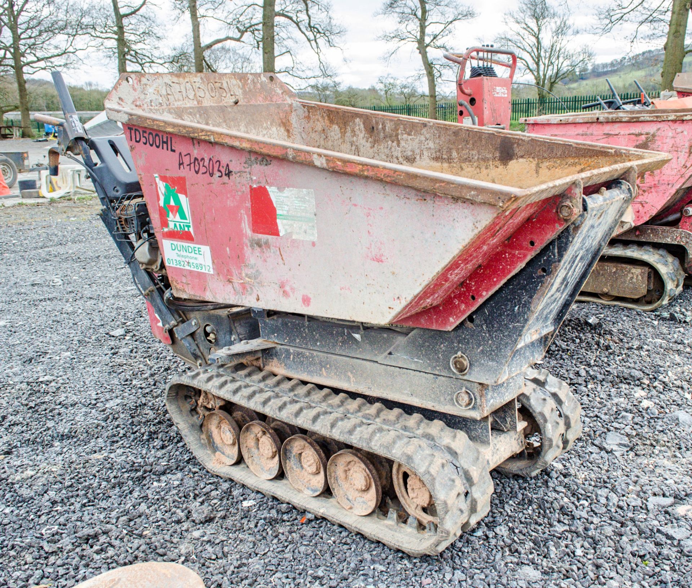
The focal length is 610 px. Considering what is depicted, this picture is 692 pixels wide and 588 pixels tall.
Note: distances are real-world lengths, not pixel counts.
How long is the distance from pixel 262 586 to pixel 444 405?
107 cm

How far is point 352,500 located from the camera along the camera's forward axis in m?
2.87

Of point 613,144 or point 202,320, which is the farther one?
point 613,144

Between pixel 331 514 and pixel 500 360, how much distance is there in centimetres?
106

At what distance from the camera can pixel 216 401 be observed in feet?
11.0

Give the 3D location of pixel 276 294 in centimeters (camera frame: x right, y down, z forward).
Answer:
(-31, 0, 278)

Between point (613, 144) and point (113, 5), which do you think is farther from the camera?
point (113, 5)

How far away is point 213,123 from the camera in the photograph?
3.77 meters

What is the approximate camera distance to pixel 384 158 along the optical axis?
3730 millimetres

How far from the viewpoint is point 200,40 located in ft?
55.8

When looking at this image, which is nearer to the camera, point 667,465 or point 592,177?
point 592,177

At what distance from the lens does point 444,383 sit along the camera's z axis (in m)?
2.72

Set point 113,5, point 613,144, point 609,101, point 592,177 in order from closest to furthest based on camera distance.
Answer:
1. point 592,177
2. point 613,144
3. point 609,101
4. point 113,5

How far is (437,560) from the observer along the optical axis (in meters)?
2.57

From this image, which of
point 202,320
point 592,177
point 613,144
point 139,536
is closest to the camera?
point 592,177

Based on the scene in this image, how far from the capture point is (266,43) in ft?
48.0

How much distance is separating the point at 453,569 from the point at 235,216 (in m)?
1.78

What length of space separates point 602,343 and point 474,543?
2.73m

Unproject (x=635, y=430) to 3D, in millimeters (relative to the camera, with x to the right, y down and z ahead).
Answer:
(1693, 798, 3590)

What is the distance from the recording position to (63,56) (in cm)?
2709

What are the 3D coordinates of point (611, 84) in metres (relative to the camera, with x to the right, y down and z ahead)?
(3.10, -2.44, 7.18)

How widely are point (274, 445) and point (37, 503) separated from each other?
3.92 ft

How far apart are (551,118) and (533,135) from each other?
344 cm
